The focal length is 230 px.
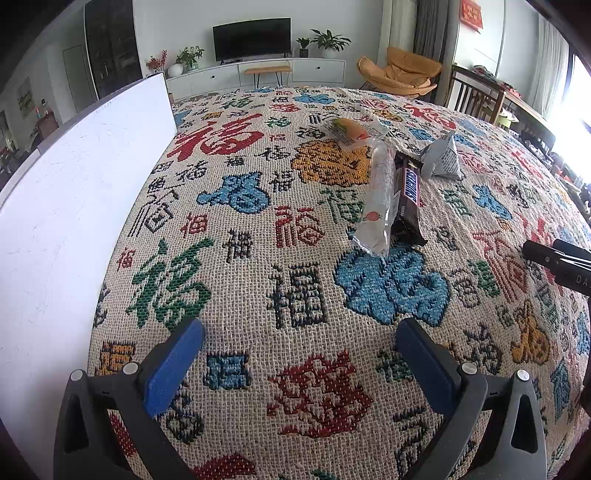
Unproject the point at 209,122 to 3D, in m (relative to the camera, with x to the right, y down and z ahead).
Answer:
(-0.133, -0.197, 0.280)

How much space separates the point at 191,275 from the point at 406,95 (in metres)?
1.970

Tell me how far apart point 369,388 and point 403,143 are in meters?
0.265

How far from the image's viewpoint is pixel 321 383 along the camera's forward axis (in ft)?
0.309

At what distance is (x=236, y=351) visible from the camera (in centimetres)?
10.3

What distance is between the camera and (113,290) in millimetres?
119

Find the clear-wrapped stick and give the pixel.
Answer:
(376, 199)

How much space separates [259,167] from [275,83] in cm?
257.8

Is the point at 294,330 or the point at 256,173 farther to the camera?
the point at 256,173

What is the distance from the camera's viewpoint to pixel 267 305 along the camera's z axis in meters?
0.118

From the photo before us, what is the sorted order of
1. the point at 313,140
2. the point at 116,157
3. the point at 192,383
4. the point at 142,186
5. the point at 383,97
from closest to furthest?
the point at 192,383, the point at 116,157, the point at 142,186, the point at 313,140, the point at 383,97

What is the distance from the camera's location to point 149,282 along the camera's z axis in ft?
0.408

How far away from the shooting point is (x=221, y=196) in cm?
16.9

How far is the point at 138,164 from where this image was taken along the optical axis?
0.172 m

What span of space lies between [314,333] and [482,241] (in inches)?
6.30

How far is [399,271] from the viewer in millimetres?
130

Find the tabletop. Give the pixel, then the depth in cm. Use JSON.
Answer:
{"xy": [295, 295], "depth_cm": 12.2}

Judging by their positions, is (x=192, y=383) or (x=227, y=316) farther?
(x=227, y=316)

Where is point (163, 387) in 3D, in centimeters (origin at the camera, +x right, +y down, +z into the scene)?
(-4.9, 4.8, 6.1)
